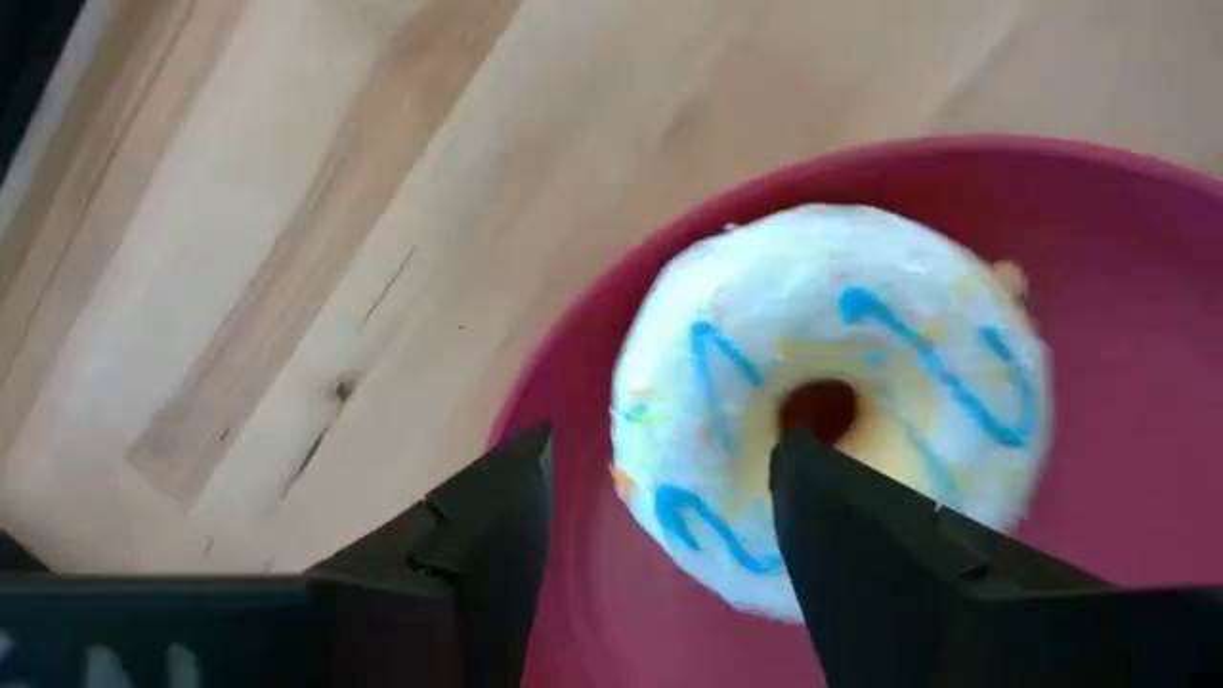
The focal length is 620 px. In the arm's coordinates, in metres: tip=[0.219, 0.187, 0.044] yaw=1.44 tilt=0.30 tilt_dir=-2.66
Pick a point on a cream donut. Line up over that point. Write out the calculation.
Cream donut: pixel (830, 293)
Where the gripper would land: (676, 450)
Error right in the image ≈ 0.026 m
Error up in the image ≈ 0.029 m
Image right, in the arm's axes = (cos(yaw), sin(yaw)) = (cos(1.44), sin(1.44)) = (0.130, 0.991)
Image up, in the arm's axes = (-sin(yaw), cos(yaw)) = (-0.991, 0.130)
Move = error right · image right + error up · image up = 0.026 · (0.130, 0.991) + 0.029 · (-0.991, 0.130) = (-0.025, 0.030) m
New position = tip + move = (0.219, 0.187) + (-0.025, 0.030) = (0.194, 0.217) m
Distance to move = √((-0.025)² + 0.030²) = 0.039 m
Already lined up (within 0.02 m)? 0.039 ≥ 0.02, so no
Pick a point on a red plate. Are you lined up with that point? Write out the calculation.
Red plate: pixel (1101, 216)
Where the gripper would land: (676, 450)
Error right in the image ≈ 0.079 m
Error up in the image ≈ 0.043 m
Image right, in the arm's axes = (cos(yaw), sin(yaw)) = (cos(1.44), sin(1.44)) = (0.130, 0.991)
Image up, in the arm's axes = (-sin(yaw), cos(yaw)) = (-0.991, 0.130)
Move = error right · image right + error up · image up = 0.079 · (0.130, 0.991) + 0.043 · (-0.991, 0.130) = (-0.032, 0.084) m
New position = tip + move = (0.219, 0.187) + (-0.032, 0.084) = (0.187, 0.271) m
Distance to move = √((-0.032)² + 0.084²) = 0.090 m
Lined up (within 0.02 m)? 0.090 ≥ 0.02, so no
